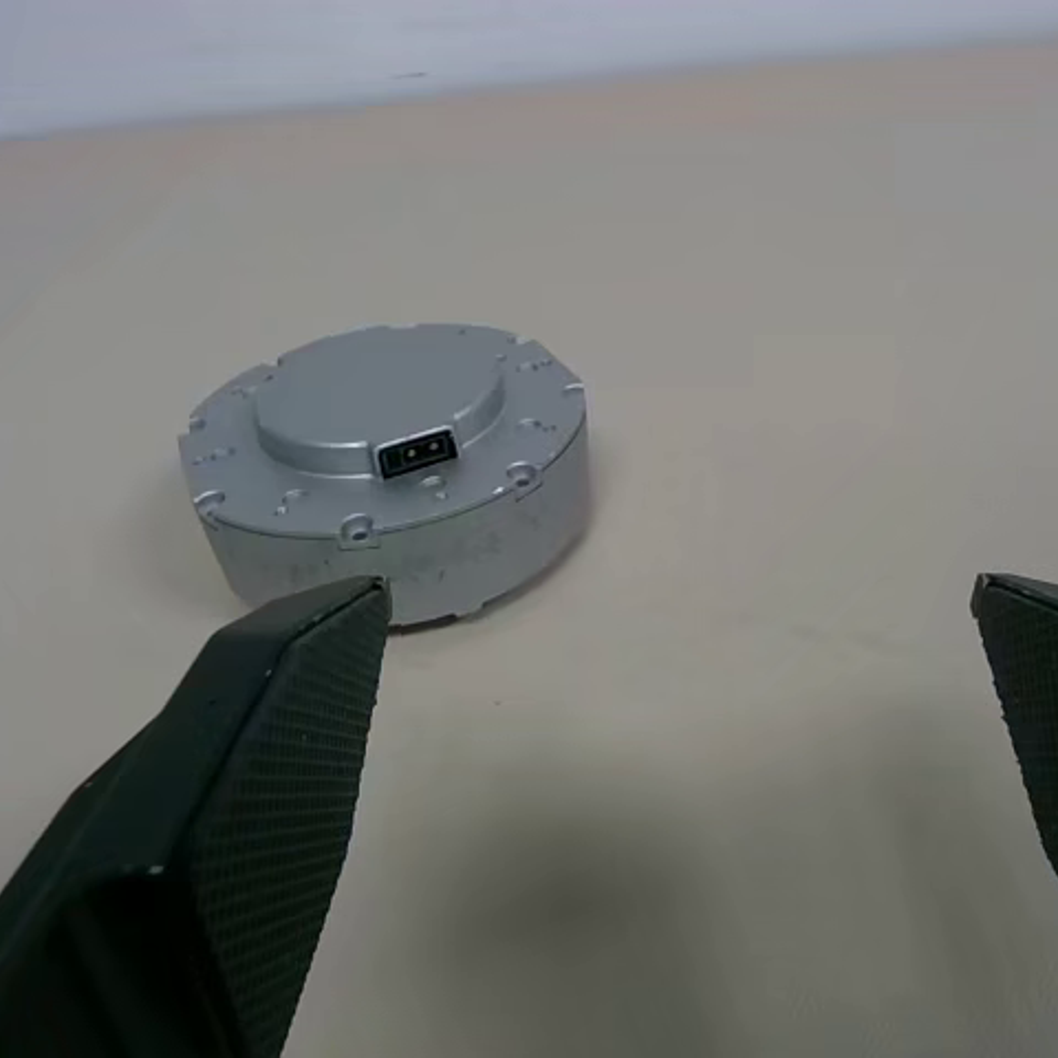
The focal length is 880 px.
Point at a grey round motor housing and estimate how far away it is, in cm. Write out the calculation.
Location: (415, 457)
Edges: (190, 486), (586, 466)
Span in pixels = √((586 − 190)² + (486 − 466)²) = 397 px
Actual span ≈ 8.3 cm
Distance from the camera = focal length × actual span ÷ span in pixels = 880 × 8.3 ÷ 397 = 18.4 cm
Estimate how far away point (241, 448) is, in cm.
18.8
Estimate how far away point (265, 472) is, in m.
0.182
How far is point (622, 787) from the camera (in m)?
0.147
